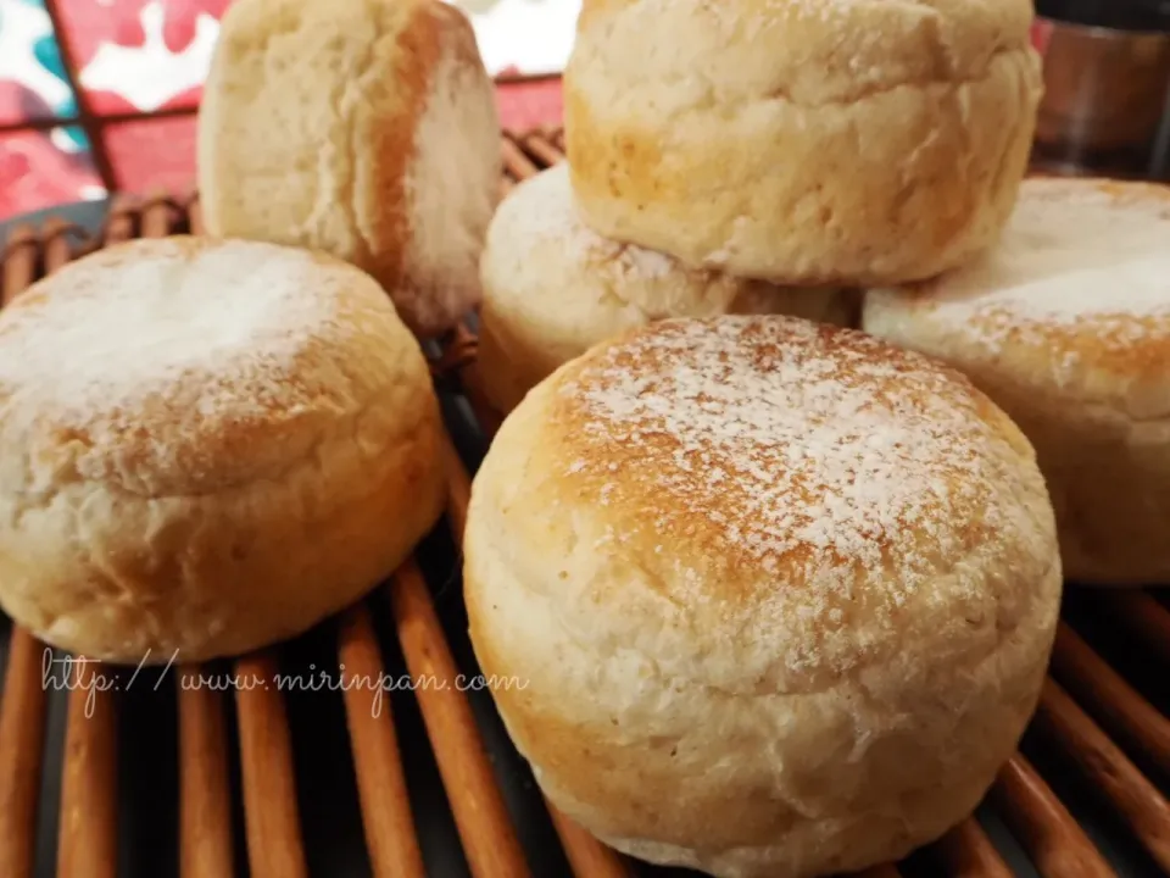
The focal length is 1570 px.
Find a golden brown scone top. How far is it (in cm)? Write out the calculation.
Pixel: (790, 478)
Opposite edges: (522, 420), (1053, 542)
Apparent size = √((1053 − 522)² + (542 − 420)²) = 545 px
Physical size ≈ 7.8 cm
Distance from the camera = focal length × physical size / apparent size = 1570 × 7.8 / 545 = 22.5 cm
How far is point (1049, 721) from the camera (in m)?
0.245
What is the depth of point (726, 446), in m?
0.228
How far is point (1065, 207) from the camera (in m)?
0.295
